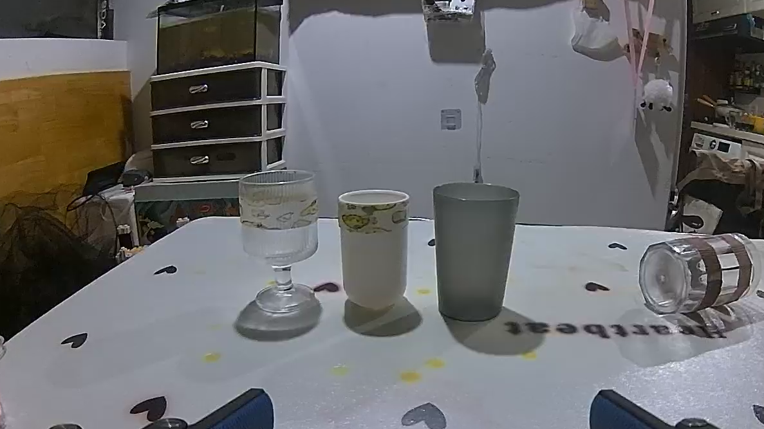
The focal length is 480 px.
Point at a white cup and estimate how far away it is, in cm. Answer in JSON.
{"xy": [373, 217], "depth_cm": 39.5}
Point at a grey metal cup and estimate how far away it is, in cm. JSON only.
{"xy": [473, 217], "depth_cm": 38.5}
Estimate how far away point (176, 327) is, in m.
0.390
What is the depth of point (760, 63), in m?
2.473
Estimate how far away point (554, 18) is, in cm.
110.2
